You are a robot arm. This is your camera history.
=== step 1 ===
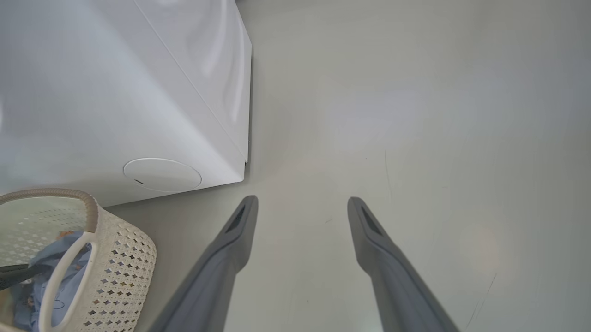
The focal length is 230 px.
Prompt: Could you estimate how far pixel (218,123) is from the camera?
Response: 0.321 meters

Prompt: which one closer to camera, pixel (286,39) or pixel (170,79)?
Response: Pixel (170,79)

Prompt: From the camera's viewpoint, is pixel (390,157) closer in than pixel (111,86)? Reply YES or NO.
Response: NO

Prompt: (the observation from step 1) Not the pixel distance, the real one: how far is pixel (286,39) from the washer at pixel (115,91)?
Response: 0.482 meters

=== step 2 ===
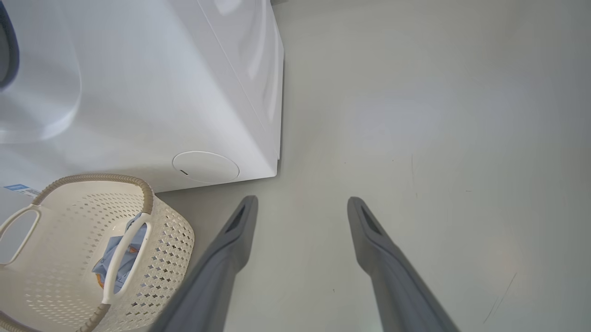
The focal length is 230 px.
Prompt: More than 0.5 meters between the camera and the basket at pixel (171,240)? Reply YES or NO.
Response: NO

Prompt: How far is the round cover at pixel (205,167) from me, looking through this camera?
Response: 0.382 meters

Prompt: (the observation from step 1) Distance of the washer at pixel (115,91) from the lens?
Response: 0.209 meters

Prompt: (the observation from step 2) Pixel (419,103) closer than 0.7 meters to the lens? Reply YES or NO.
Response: YES

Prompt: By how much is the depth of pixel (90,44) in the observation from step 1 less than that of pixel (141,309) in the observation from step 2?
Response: 0.119 meters

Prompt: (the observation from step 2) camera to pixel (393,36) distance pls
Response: 0.558 meters

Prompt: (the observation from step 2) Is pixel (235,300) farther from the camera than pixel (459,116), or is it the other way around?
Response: Pixel (459,116)

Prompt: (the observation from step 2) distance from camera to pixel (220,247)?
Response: 0.069 meters

